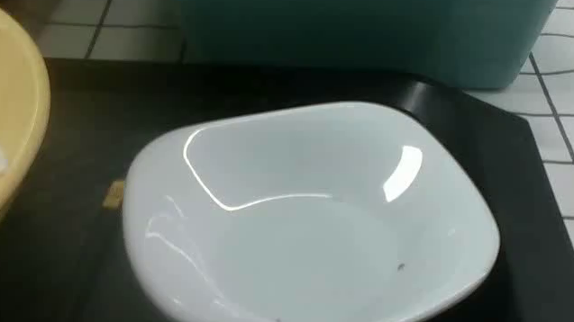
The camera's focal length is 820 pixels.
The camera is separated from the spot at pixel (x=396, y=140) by 13 inches.
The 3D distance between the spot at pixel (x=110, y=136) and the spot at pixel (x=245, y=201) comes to 4 inches.
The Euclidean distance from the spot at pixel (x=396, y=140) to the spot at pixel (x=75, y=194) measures 5 inches.
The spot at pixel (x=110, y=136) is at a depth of 15 inches.
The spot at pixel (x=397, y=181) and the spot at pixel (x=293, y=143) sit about 2 inches from each other.
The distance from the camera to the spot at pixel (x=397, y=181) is 13 inches.
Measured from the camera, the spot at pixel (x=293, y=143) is 14 inches away.
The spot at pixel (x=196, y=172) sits 13 inches from the camera.
